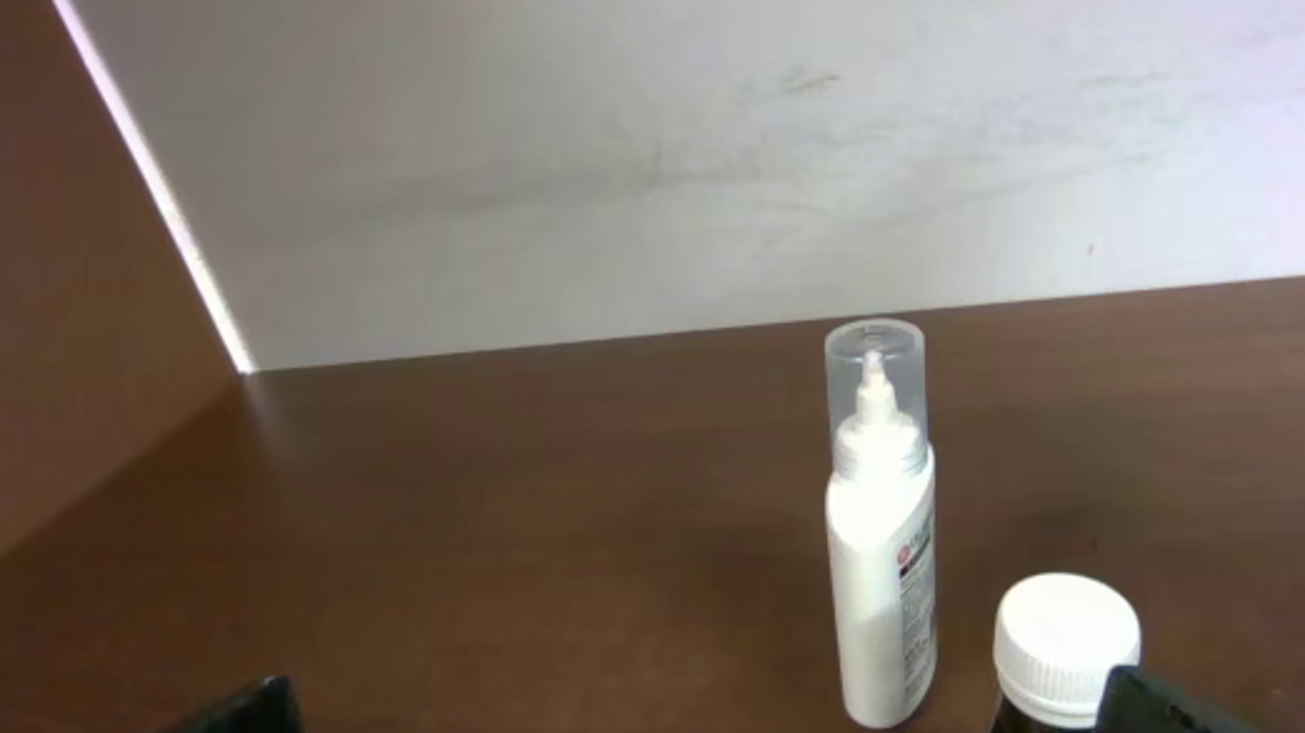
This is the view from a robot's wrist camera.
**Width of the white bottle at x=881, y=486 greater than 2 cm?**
Yes.

